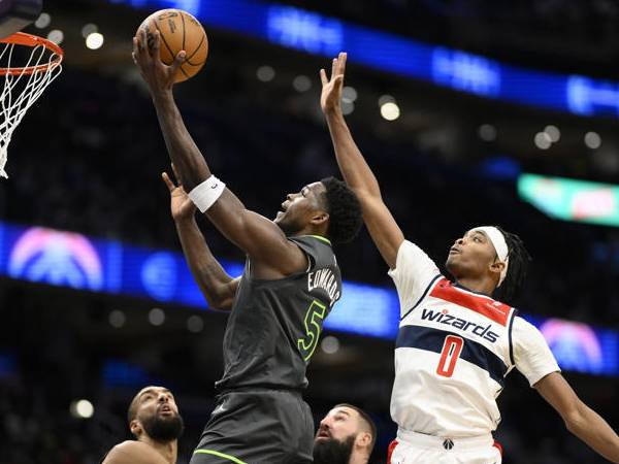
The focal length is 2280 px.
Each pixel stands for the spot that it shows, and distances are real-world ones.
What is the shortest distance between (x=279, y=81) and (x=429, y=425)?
42.6 m

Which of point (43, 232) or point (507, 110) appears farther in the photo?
point (507, 110)

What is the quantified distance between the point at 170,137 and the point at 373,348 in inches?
1306

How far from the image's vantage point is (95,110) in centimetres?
3916

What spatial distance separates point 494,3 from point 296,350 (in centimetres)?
4784

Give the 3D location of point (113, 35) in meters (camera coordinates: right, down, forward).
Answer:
(-3.94, -3.96, 46.00)

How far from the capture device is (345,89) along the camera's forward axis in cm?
5366

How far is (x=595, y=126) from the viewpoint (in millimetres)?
57906

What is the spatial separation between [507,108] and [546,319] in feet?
44.4

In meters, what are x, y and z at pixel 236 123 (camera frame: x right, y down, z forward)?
(-1.39, -2.08, 43.50)

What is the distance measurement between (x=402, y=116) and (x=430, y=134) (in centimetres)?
198

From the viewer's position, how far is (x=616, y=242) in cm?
5641

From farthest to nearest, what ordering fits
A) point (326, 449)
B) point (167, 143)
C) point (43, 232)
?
point (43, 232), point (326, 449), point (167, 143)

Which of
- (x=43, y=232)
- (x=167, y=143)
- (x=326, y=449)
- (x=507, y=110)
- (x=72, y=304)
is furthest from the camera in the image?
(x=507, y=110)

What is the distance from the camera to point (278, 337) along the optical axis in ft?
31.1

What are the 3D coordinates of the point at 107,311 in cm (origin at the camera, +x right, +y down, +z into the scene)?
(-372, 147, 4203)

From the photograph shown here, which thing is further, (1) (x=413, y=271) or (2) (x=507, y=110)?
(2) (x=507, y=110)

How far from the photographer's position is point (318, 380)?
173ft

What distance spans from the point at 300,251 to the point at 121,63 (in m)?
39.3

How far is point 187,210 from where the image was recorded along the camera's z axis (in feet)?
36.7

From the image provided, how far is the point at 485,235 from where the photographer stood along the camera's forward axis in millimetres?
10906

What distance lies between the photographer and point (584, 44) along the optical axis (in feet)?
186

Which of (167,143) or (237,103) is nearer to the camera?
(167,143)
